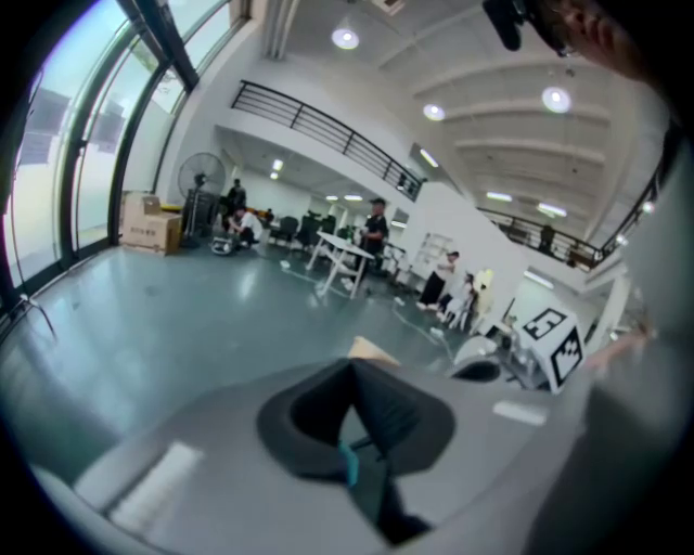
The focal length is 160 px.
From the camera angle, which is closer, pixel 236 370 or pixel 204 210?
pixel 236 370

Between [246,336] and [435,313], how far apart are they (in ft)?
11.692

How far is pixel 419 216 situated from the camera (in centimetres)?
482.7

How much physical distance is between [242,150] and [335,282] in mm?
5123

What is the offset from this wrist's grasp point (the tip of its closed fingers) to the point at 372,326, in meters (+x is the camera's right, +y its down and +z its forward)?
(0.287, 0.525, 1.802)

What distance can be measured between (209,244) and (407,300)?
158.43 inches

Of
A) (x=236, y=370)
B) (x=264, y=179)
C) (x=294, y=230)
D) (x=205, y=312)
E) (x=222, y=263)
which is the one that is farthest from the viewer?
(x=264, y=179)

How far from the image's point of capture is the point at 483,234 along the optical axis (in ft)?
10.588

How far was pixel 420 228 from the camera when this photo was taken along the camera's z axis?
4728 millimetres

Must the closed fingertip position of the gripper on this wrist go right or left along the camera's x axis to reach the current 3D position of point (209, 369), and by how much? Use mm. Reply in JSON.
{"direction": "left", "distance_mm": 794}

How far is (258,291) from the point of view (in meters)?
1.682

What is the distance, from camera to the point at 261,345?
104.7 cm

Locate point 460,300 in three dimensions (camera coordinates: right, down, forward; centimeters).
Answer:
(217.5, 42.2, 278.8)

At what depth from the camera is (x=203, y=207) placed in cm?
213.5

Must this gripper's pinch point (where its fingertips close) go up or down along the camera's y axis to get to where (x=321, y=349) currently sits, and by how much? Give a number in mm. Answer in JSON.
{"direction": "down", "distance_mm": 521}

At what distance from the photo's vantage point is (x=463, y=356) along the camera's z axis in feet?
1.549

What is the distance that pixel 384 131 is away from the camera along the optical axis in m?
3.735

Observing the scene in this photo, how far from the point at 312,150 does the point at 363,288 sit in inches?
133.85

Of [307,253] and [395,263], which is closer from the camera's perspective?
[307,253]

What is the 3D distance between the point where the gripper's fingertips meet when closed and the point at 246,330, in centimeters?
131.1

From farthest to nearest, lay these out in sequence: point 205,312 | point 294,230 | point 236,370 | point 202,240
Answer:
point 294,230, point 202,240, point 205,312, point 236,370

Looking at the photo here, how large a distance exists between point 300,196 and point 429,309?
7.417 metres

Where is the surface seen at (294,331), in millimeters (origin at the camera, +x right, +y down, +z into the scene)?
(-462, 450, 1333)

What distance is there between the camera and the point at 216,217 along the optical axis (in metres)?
2.652

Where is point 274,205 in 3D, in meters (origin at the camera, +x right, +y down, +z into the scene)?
(-3.488, -3.527, 7.026)

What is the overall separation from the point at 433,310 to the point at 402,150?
16.086 feet

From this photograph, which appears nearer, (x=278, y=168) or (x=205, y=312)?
(x=205, y=312)
